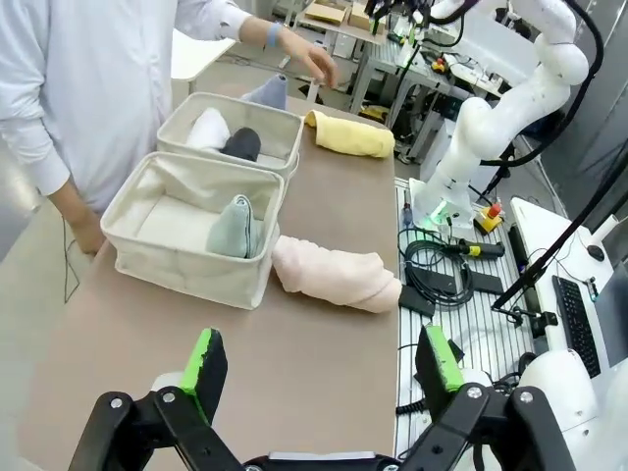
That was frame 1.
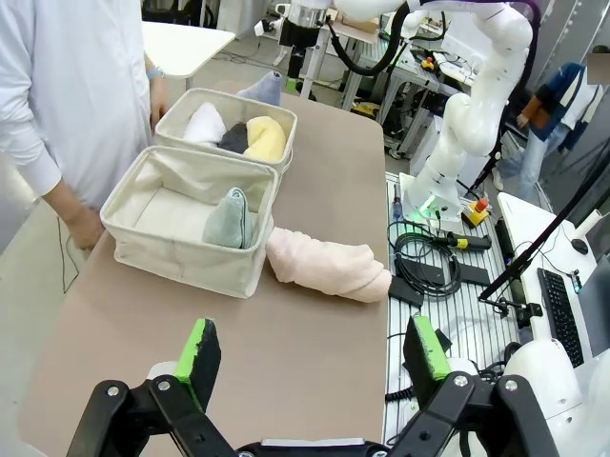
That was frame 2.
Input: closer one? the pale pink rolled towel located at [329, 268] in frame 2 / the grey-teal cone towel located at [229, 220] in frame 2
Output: grey-teal cone towel
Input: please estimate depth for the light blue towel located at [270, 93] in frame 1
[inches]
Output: 34.0
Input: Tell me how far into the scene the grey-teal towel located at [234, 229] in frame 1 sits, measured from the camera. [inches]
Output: 19.7
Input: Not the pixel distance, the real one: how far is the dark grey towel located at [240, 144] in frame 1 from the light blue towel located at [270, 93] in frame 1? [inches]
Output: 7.6
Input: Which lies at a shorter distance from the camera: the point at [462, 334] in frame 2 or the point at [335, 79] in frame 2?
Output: point at [462, 334] in frame 2
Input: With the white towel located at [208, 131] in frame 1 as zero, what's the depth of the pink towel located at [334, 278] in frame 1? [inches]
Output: -6.9
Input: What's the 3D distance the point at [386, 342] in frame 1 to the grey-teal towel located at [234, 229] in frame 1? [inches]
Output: 13.7
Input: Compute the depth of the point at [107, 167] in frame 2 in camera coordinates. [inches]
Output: 28.3
